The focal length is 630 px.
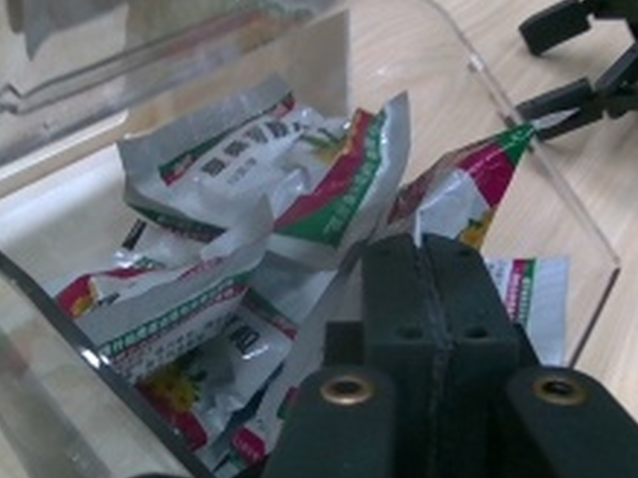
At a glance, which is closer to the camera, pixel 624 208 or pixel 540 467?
pixel 540 467

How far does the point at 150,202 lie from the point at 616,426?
145mm

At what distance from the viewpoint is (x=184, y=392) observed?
166 mm

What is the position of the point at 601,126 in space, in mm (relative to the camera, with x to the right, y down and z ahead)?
(164, -65, 358)

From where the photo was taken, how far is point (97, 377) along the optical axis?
94 mm

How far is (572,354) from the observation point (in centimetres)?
24.2

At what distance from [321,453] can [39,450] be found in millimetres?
127

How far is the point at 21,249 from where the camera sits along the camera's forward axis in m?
0.246

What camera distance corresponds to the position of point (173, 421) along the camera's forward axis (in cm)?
15.9

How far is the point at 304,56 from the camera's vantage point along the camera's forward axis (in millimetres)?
207

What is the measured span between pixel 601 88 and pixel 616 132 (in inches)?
2.42

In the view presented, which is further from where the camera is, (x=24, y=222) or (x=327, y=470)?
(x=24, y=222)

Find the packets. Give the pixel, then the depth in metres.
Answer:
(263, 211), 0.166 metres

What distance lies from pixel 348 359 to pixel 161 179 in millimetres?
112

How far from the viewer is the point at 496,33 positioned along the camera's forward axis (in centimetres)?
42.6

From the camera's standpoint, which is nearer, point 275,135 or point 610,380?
point 275,135

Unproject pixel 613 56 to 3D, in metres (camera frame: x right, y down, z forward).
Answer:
(0.202, -0.125, 0.423)

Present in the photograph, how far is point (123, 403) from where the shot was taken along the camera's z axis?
9.4cm
